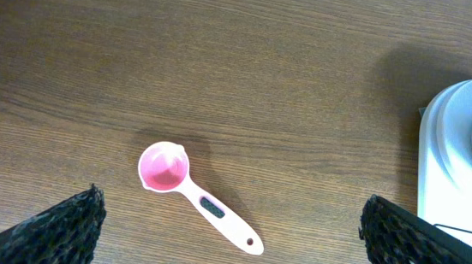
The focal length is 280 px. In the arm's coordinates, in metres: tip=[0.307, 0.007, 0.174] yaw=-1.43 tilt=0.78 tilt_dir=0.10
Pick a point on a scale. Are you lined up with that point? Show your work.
Scale: at (464, 205)
Going straight down, the gripper lands at: (228, 205)
Error right in the picture ≈ 0.220 m
Error up in the picture ≈ 0.002 m
Picture right, in the arm's axes = (cos(yaw), sin(yaw)) = (cos(-1.43), sin(-1.43)) = (0.140, -0.990)
Picture up, in the arm's axes = (-sin(yaw), cos(yaw)) = (0.990, 0.140)
Move = error right × picture right + error up × picture up = 0.220 × (0.140, -0.990) + 0.002 × (0.990, 0.140) = (0.033, -0.218) m
New position = tip + move = (0.307, 0.007) + (0.033, -0.218) = (0.340, -0.211) m
Distance to move = √(0.033² + (-0.218)²) = 0.220 m
Lined up (within 0.02 m)? 0.220 ≥ 0.02, so no
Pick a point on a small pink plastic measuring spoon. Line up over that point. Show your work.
Small pink plastic measuring spoon: at (164, 162)
Going straight down, the gripper lands at: (228, 205)
Error right in the picture ≈ -0.065 m
Error up in the picture ≈ 0.040 m
Picture right, in the arm's axes = (cos(yaw), sin(yaw)) = (cos(-1.43), sin(-1.43)) = (0.140, -0.990)
Picture up, in the arm's axes = (-sin(yaw), cos(yaw)) = (0.990, 0.140)
Move = error right × picture right + error up × picture up = -0.065 × (0.140, -0.990) + 0.040 × (0.990, 0.140) = (0.031, 0.070) m
New position = tip + move = (0.307, 0.007) + (0.031, 0.070) = (0.338, 0.077) m
Distance to move = √(0.031² + 0.070²) = 0.077 m
Lined up to begin with (within 0.02 m)? 0.077 ≥ 0.02, so no
